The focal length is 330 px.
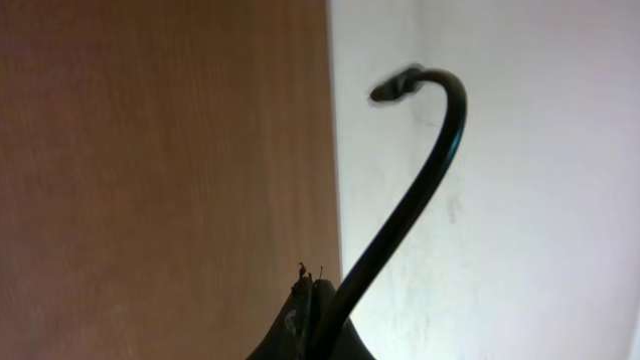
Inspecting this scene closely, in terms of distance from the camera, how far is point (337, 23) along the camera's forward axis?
441mm

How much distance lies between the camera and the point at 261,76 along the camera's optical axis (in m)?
0.361

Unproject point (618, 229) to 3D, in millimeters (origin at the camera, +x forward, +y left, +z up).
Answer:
(323, -299, -50)

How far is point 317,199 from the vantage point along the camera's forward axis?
1.550 feet

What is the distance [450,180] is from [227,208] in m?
0.270

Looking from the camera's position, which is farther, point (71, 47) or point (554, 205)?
point (554, 205)

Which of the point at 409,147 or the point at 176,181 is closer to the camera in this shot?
the point at 176,181

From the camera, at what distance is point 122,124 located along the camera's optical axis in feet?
0.817

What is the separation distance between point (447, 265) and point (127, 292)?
37.6 centimetres

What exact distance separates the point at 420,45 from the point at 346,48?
4.01 inches

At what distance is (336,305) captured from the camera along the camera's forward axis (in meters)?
0.074

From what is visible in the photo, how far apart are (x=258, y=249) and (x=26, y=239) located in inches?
8.43

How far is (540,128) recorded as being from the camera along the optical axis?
338mm

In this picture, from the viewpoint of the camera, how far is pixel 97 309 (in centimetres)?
24.8

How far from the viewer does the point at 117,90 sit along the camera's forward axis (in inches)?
9.61

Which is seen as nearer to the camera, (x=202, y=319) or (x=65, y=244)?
(x=65, y=244)

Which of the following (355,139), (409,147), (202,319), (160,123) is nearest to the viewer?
(160,123)

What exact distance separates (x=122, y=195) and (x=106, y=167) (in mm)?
25

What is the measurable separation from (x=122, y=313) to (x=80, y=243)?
7.0 centimetres

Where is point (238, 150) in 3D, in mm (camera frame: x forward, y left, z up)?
(346, 85, 31)

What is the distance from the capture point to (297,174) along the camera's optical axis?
1.410ft

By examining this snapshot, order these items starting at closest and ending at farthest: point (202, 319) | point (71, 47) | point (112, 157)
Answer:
point (71, 47) → point (112, 157) → point (202, 319)

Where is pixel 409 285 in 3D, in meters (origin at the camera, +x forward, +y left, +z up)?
(0.487, -0.133, -0.157)
